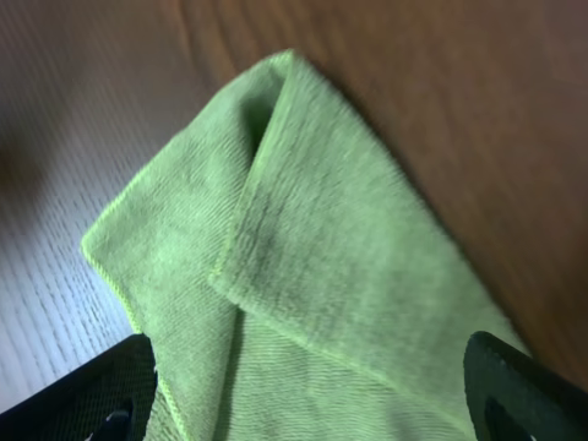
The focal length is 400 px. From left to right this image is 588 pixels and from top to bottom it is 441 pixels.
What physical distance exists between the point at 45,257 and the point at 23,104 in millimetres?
89

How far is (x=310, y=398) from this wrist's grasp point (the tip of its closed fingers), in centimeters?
12.6

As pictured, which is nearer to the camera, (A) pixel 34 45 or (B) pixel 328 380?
(B) pixel 328 380

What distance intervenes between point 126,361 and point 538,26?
0.794ft

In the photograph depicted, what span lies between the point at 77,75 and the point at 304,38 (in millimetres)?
131

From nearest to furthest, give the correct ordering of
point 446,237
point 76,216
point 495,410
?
1. point 495,410
2. point 446,237
3. point 76,216

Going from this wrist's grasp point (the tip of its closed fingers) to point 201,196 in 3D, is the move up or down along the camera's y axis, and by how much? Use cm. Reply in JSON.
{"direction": "up", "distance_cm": 4.7}

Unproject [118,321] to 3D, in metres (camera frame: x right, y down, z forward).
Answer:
(-0.096, 0.056, 0.220)

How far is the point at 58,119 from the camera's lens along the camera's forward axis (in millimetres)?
228

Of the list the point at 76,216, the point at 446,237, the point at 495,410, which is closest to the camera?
the point at 495,410

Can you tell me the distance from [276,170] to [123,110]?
0.099m

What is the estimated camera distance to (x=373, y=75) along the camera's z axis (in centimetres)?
21.1

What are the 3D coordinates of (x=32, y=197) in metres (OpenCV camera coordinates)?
(-0.148, -0.013, 0.227)

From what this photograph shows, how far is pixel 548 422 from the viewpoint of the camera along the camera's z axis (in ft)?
0.208

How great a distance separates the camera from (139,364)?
3.48 inches

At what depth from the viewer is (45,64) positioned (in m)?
0.230

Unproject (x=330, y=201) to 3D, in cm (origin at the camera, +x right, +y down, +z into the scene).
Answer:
(1.9, -1.0, 20.5)

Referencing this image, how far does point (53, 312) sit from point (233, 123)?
14.7 centimetres

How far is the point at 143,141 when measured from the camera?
0.222m

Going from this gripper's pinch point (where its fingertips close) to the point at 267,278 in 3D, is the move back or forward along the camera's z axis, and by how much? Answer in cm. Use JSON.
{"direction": "forward", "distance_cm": 10.1}

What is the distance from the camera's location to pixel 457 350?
20.0 cm

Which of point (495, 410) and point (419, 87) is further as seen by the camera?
point (419, 87)

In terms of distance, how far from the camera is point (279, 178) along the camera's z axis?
0.650 feet

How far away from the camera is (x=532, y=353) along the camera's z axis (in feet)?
0.645

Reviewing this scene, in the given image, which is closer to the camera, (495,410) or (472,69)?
(495,410)

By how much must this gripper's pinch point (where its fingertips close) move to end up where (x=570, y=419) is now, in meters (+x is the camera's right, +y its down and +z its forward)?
(0.039, -0.005, -0.037)

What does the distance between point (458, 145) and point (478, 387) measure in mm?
147
